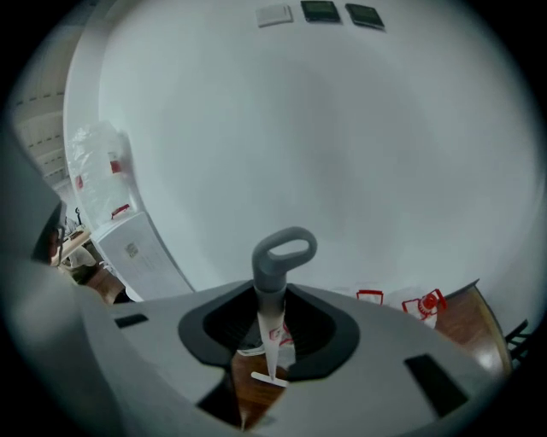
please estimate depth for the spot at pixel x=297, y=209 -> 0.345 meters
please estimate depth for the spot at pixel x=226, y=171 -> 0.333 meters
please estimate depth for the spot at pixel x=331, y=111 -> 0.222 meters
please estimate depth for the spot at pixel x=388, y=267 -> 0.369 meters
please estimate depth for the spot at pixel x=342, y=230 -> 0.346 meters
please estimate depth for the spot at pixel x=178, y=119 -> 0.281 meters
